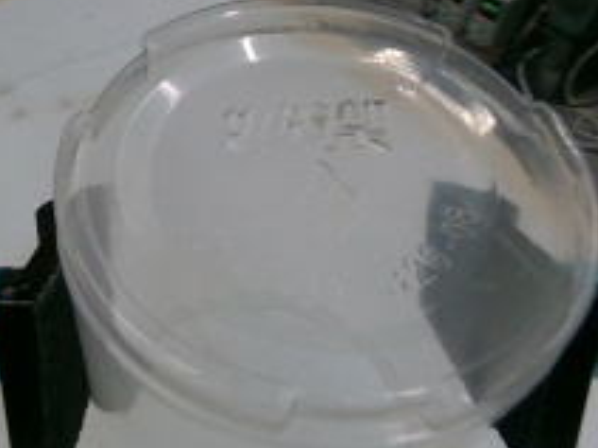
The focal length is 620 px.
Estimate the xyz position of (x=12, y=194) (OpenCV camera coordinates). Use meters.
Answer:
(-0.203, -0.021, 0.412)

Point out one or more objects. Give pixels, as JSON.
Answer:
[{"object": "clear plastic container", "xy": [321, 276]}]

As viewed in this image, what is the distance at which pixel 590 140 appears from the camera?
63.37 inches

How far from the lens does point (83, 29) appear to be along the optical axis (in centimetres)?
55.2

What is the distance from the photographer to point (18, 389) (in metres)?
0.078

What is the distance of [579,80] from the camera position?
1.629 metres

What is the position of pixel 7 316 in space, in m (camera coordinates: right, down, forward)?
(-0.037, 0.012, 0.075)

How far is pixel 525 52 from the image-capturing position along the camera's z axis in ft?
5.386

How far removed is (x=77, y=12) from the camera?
570mm

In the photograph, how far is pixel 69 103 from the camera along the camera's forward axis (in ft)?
1.583

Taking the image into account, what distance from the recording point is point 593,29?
4.980 feet
